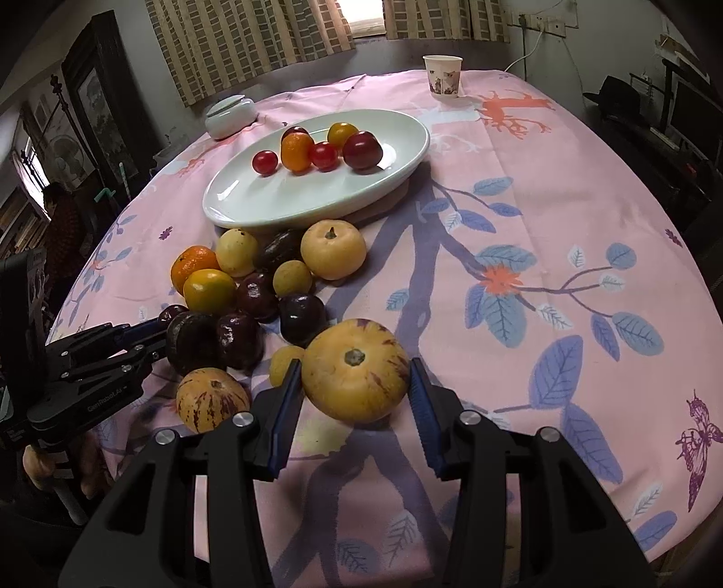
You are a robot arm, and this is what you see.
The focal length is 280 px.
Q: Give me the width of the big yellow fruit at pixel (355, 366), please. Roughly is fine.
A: 4 centimetres
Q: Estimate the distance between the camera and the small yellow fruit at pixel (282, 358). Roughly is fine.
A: 14 centimetres
